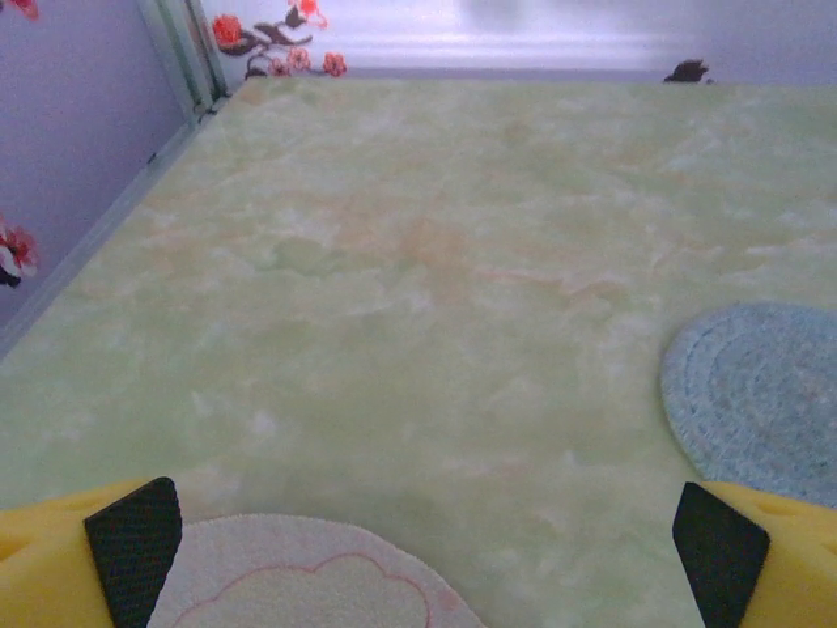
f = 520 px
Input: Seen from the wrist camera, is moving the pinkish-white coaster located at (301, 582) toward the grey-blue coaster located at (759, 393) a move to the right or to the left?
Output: Right
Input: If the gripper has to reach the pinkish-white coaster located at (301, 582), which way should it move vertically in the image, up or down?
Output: Down
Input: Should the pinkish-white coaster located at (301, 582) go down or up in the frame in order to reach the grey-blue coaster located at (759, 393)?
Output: Up
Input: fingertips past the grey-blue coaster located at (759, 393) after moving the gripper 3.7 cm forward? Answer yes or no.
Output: No
